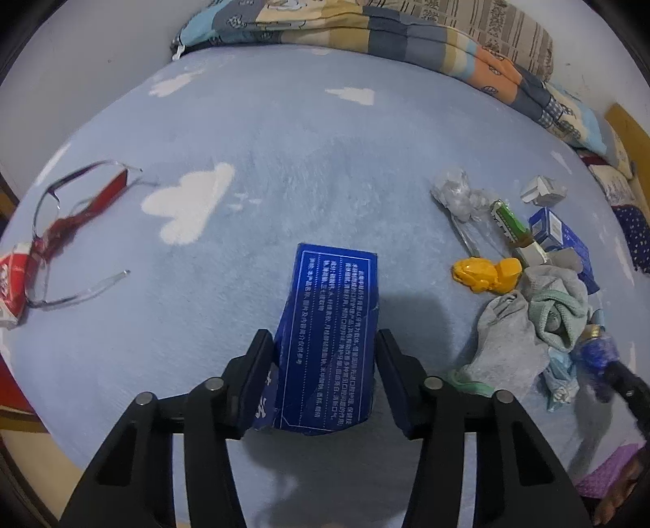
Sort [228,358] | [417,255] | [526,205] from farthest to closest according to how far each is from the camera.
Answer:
[526,205]
[417,255]
[228,358]

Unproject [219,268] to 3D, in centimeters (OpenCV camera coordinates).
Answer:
(-7.8, -0.2, 17.4)

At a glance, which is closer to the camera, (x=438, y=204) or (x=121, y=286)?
(x=121, y=286)

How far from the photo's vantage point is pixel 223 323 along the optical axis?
156 millimetres

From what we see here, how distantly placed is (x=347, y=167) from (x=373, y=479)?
0.867 ft

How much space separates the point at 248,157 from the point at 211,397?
0.233 metres

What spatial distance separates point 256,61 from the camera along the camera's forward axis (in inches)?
15.70

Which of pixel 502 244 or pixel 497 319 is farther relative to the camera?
pixel 502 244

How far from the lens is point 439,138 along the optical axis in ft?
0.937

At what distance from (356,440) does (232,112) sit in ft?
1.259

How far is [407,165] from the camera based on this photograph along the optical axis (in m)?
0.244

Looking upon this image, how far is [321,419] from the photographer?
0.091 meters

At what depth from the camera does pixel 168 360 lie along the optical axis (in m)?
0.139

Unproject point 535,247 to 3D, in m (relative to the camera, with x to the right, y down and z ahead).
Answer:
(0.191, -0.021, 0.165)

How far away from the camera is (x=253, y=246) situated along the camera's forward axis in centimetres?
18.5

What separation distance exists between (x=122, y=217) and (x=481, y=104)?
72.1 cm

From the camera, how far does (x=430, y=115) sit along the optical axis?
1.054 feet

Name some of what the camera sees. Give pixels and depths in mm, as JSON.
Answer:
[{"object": "yellow toy", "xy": [486, 274], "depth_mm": 164}, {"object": "bedspread", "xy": [284, 163], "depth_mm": 230}]
